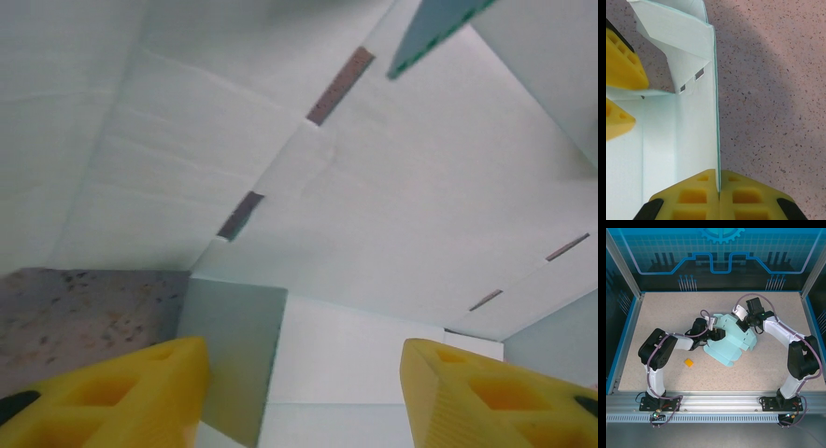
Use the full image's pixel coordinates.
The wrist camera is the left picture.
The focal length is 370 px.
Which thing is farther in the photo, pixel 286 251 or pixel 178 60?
pixel 286 251

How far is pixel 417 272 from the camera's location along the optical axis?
15.5cm

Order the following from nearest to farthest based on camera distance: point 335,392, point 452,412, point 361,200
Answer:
point 452,412, point 361,200, point 335,392

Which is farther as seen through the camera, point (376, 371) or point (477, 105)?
point (376, 371)

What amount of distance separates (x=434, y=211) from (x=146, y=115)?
0.095 meters

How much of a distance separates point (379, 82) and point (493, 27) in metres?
0.027

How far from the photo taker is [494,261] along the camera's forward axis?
0.164m

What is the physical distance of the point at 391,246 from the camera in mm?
137

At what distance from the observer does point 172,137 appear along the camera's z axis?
83 mm

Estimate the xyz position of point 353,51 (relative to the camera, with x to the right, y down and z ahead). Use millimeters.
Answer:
(12, -37, 78)

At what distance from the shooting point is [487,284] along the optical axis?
17.9 centimetres

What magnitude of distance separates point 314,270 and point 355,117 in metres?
0.063

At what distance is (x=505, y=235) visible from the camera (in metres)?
0.149

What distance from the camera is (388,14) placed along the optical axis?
2.90 inches

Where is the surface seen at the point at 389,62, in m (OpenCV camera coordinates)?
(0.020, -0.036, 0.082)

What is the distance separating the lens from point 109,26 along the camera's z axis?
64 mm
